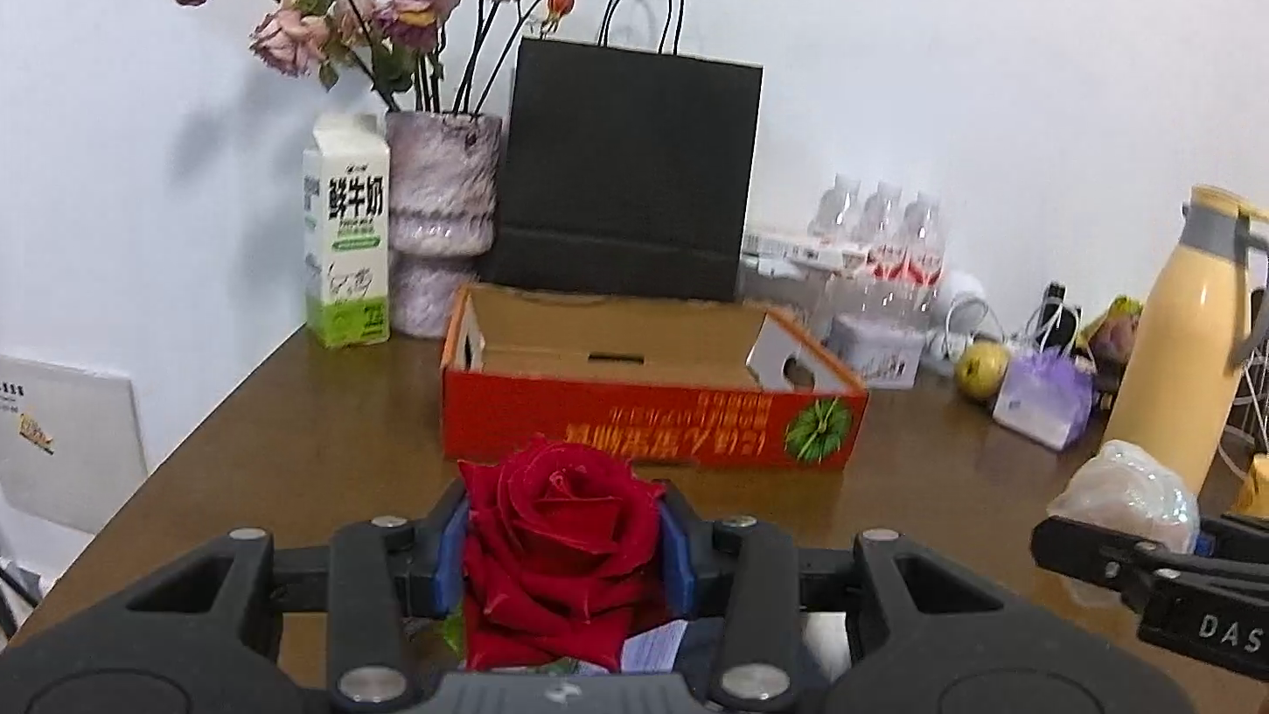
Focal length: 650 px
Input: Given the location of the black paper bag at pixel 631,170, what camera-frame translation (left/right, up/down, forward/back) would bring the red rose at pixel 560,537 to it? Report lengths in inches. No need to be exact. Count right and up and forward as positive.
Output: 3, 8, 21
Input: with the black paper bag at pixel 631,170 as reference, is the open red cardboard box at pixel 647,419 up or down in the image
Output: down
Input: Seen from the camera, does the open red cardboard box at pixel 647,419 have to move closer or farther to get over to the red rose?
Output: closer
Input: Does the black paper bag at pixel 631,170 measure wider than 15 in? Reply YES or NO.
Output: NO
